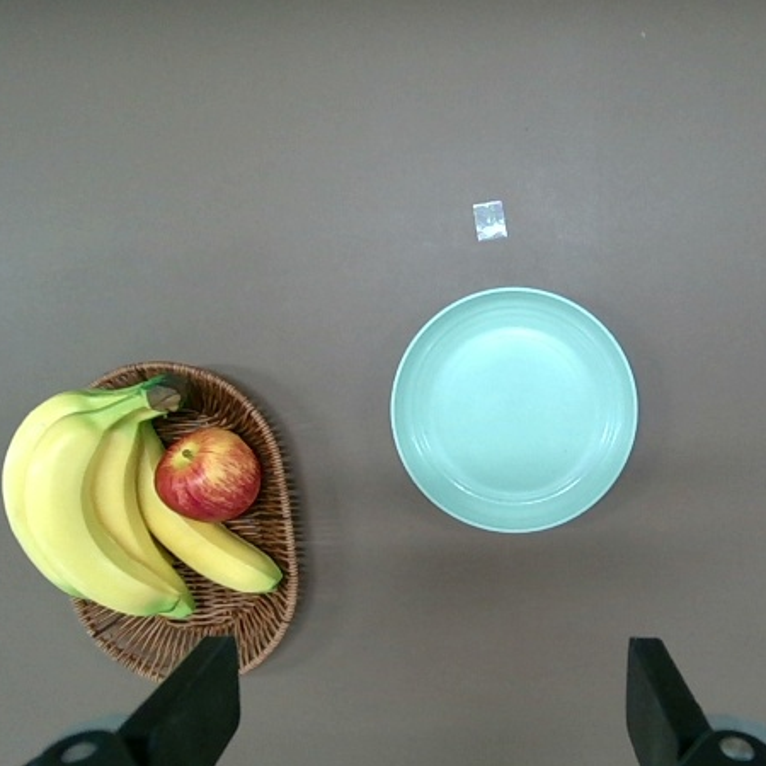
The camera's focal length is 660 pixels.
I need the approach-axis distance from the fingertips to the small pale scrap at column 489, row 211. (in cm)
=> 39.0 cm
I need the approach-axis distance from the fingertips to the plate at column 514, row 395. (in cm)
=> 38.6 cm
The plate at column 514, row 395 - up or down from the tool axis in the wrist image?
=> up
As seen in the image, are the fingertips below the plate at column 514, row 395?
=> yes
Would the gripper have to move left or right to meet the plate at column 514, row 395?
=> right
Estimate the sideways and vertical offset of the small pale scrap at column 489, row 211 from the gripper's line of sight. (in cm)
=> right by 2.0 cm, up by 18.4 cm
